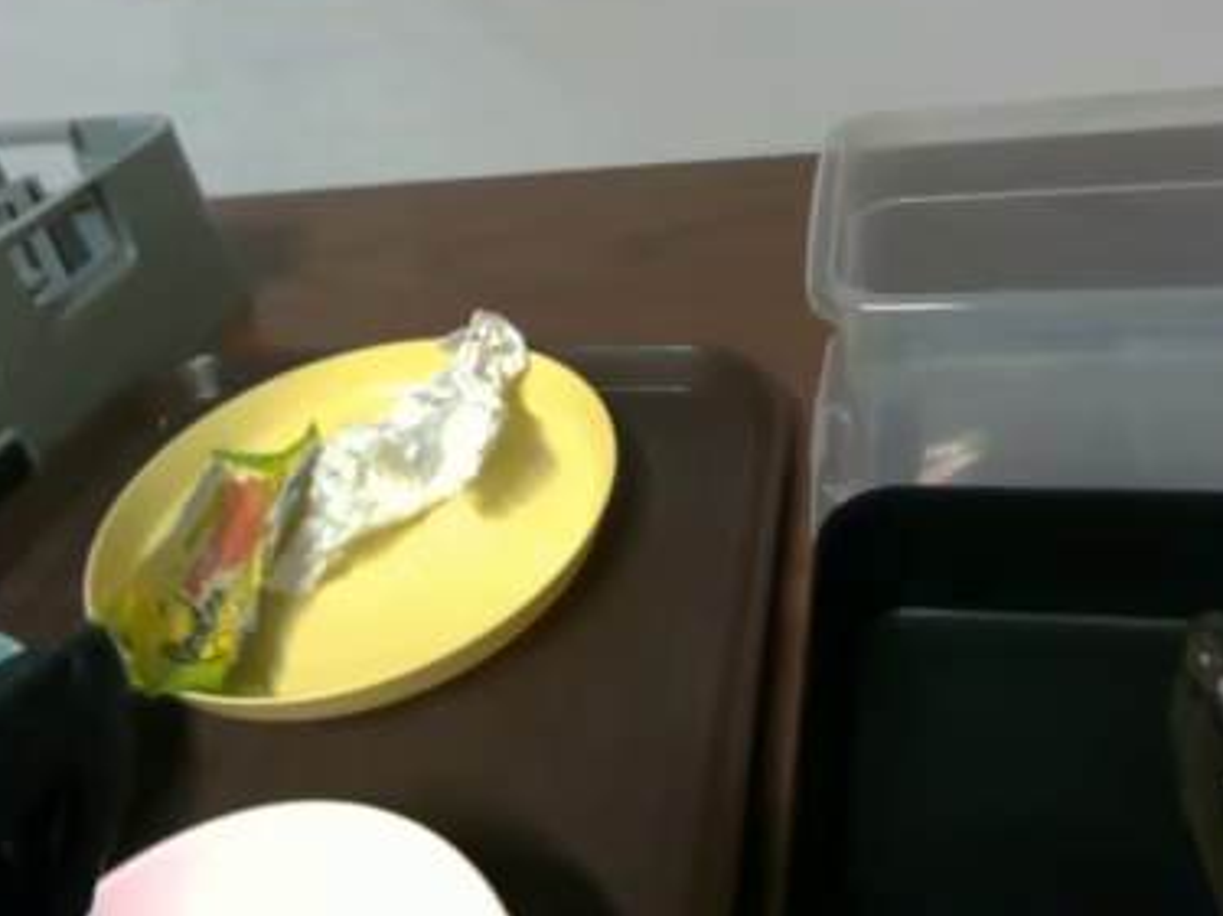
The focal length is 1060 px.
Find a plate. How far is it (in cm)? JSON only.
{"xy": [317, 858], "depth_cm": 23.5}
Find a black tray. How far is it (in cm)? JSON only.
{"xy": [1006, 598], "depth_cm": 30.8}
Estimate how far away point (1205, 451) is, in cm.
29.1
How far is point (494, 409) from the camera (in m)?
0.379
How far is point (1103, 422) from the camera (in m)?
0.288
